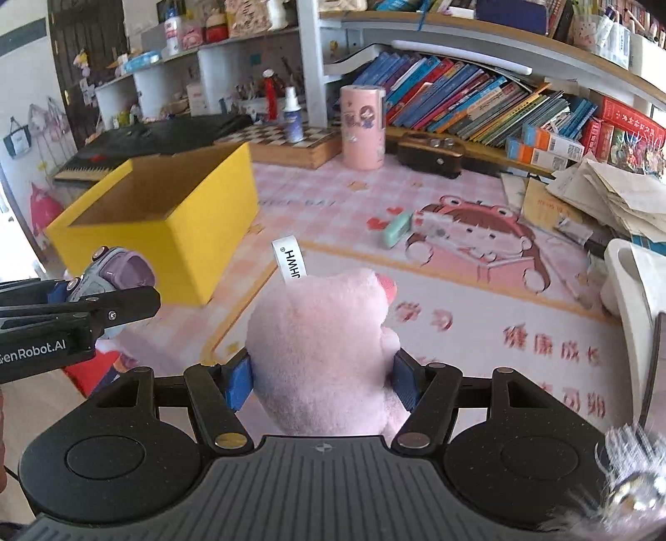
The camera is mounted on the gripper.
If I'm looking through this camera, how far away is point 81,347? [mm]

107 mm

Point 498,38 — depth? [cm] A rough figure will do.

44 cm

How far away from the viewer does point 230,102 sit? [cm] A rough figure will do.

87 cm

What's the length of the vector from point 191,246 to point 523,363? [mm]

352 mm

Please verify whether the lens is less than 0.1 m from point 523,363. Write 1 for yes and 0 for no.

0

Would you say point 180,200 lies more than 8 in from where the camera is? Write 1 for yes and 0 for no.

1

